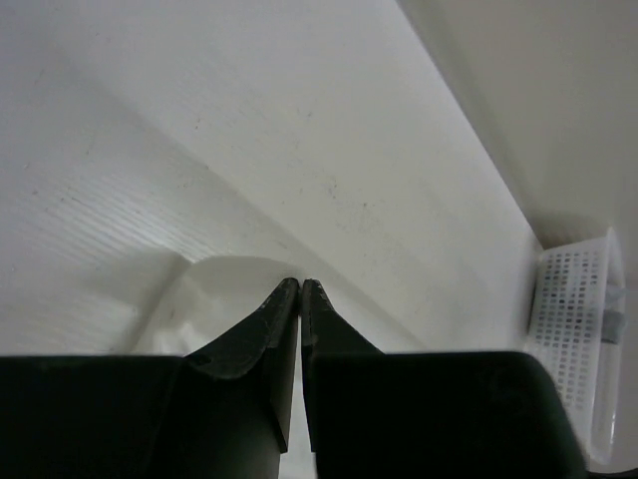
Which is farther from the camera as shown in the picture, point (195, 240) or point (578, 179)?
point (578, 179)

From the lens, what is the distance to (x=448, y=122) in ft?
1.463

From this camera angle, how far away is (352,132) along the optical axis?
0.327m

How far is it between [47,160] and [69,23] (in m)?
0.066

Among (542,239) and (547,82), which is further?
(542,239)

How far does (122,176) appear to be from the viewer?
200mm

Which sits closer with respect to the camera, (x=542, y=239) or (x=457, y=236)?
(x=457, y=236)

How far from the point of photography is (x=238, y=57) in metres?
0.248

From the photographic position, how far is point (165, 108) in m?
0.215

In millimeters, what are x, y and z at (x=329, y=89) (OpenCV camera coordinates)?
(14, -123, 307)

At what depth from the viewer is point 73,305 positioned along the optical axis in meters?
0.185

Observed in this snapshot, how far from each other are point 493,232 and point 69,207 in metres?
0.519

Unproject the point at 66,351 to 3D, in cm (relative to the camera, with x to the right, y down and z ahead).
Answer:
(-11.7, 5.1, 18.3)

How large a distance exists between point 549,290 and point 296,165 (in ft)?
1.850

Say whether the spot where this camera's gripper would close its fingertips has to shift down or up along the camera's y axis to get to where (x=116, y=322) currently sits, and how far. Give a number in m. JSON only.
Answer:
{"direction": "down", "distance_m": 0.023}

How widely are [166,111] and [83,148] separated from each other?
5.0cm

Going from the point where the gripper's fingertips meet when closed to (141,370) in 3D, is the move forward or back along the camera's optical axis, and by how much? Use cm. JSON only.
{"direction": "back", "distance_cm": 11.6}

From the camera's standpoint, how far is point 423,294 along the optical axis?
0.410 meters

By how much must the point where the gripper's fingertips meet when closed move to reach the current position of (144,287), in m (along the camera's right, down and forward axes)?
(-0.086, 0.007, 0.059)

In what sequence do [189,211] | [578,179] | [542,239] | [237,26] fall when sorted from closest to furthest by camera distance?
[189,211], [237,26], [578,179], [542,239]

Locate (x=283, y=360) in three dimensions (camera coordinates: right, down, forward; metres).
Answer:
(-0.008, 0.032, 0.109)

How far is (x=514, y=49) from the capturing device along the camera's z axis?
412mm

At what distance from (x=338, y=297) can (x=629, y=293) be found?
2.476 feet

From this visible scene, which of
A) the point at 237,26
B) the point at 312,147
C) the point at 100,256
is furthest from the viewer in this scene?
the point at 312,147

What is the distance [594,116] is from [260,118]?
16.48 inches

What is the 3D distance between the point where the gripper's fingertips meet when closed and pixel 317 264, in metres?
0.151

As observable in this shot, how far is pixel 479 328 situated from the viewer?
0.515m
